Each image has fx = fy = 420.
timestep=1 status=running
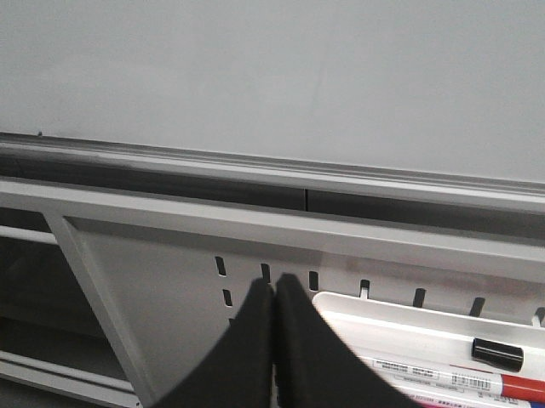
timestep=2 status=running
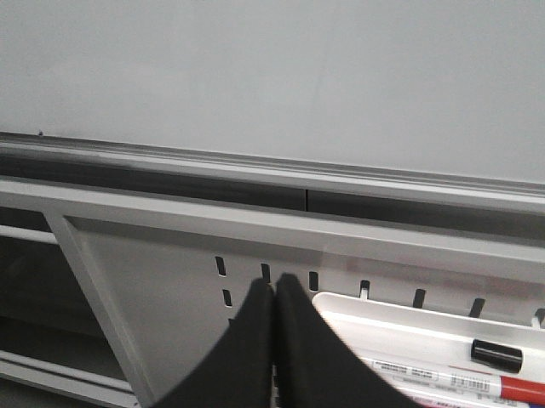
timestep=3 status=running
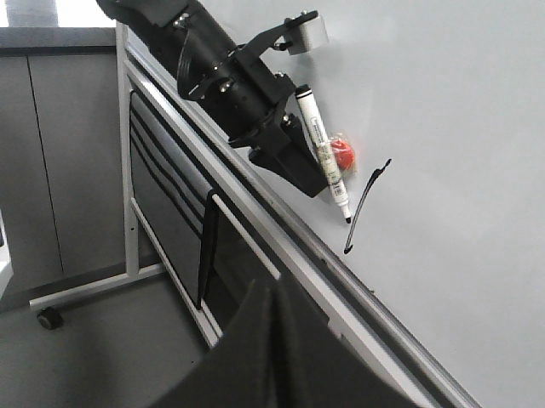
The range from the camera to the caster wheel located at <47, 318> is 46.1 in.
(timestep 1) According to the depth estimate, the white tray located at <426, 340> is 12.6 in from the camera.
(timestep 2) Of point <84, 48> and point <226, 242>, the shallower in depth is point <84, 48>.
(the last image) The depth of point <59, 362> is 43.3 in.
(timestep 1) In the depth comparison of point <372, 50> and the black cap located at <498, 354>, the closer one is point <372, 50>.
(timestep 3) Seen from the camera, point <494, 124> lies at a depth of 10.3 in.
